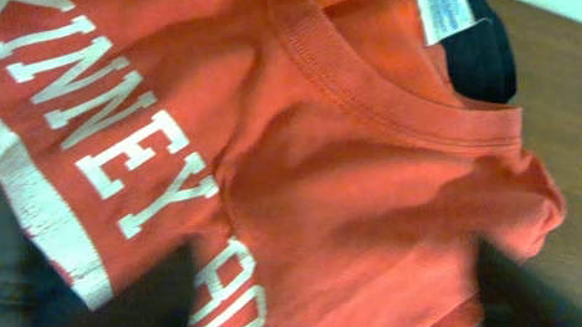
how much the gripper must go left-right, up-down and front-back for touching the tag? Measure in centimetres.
5.7 centimetres to the right, then 2.5 centimetres up, then 14.3 centimetres forward

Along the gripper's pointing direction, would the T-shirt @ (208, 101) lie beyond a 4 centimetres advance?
yes

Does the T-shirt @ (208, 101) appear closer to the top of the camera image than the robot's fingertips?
yes

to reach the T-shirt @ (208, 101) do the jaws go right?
no

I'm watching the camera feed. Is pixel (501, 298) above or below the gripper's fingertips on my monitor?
below

